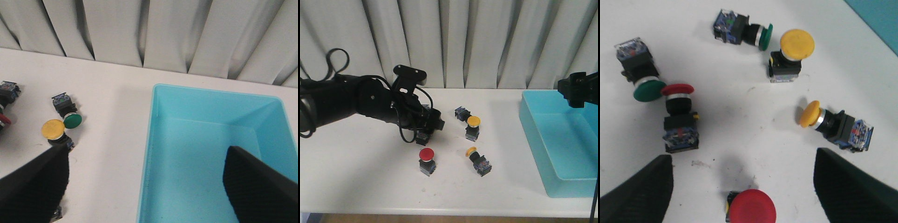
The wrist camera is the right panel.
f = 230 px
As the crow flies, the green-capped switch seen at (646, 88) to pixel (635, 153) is 7.4 centimeters.
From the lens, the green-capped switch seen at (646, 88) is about 25.5 centimeters away.
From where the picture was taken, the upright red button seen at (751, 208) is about 19.3 centimeters away.
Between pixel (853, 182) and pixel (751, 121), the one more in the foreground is pixel (853, 182).
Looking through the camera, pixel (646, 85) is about 25.2 centimeters away.
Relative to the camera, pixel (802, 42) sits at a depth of 25.5 centimeters.
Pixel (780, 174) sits 28.0 centimeters from the camera.
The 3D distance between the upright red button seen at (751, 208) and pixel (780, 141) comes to 11.4 centimeters.
